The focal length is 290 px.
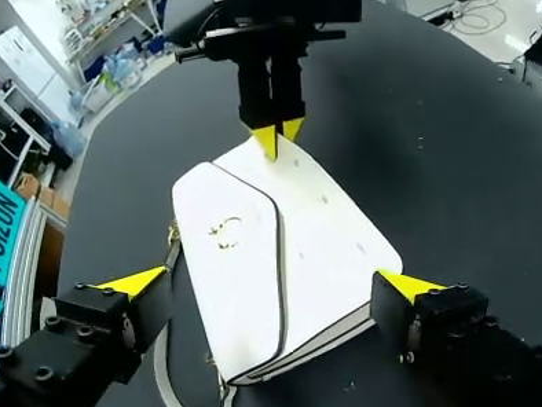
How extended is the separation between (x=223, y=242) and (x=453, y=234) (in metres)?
0.181

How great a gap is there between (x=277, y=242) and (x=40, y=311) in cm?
117.0

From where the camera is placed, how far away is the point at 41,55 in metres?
2.841

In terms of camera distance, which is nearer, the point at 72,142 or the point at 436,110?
the point at 436,110

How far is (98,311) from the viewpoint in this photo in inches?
2.73

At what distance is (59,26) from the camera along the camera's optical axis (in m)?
2.974

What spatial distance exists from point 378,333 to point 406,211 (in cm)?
10.0

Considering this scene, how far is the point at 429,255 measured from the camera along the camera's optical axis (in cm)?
19.4

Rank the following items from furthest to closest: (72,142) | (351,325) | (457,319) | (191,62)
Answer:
1. (72,142)
2. (191,62)
3. (351,325)
4. (457,319)

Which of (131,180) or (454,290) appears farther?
(131,180)

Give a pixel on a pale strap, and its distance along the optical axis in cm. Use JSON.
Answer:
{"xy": [168, 398], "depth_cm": 21.6}

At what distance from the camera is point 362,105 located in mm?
298

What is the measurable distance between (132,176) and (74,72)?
4493 mm

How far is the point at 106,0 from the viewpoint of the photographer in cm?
303.1

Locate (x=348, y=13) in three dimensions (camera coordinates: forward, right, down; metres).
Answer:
(0.127, 0.042, -0.100)

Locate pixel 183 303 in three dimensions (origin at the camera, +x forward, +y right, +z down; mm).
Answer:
(269, -86, 100)

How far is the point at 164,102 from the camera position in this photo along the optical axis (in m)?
0.531

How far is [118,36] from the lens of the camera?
335.1cm
